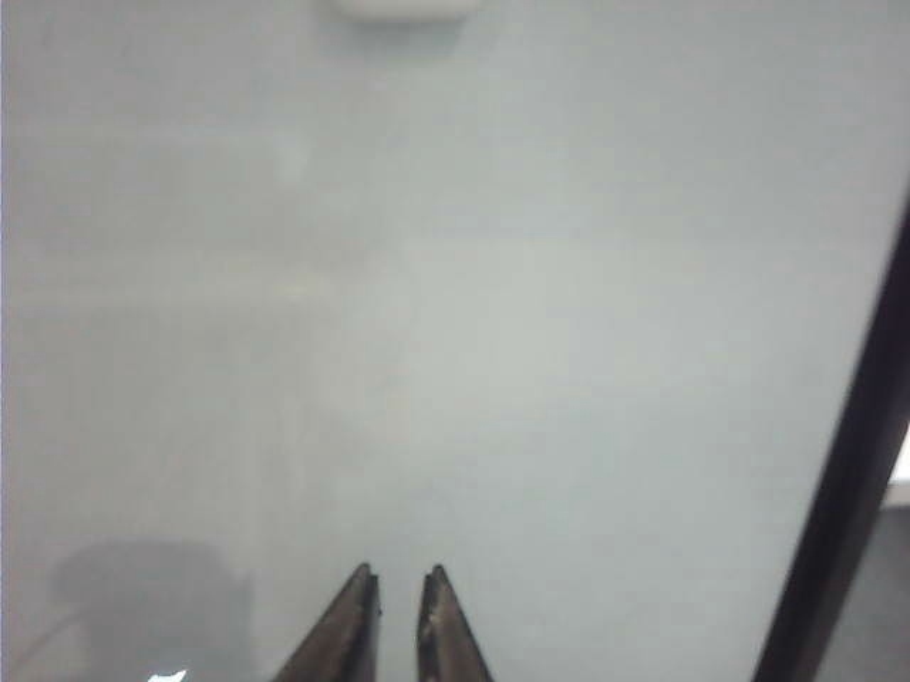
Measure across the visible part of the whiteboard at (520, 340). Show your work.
Real span ≈ 46.2 cm
Edges: (10, 340), (860, 340)
Span in pixels = 860 − 10 = 850 px
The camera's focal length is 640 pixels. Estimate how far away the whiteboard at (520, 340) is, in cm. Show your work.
Distance from the camera = focal length × real span / span in pixels = 640 × 46.2 / 850 = 34.8 cm
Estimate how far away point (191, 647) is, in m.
0.40
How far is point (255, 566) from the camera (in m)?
0.38
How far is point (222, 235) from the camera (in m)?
0.30
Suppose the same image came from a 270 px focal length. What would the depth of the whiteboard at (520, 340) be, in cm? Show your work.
Distance from the camera = focal length × real span / span in pixels = 270 × 46.2 / 850 = 14.7 cm
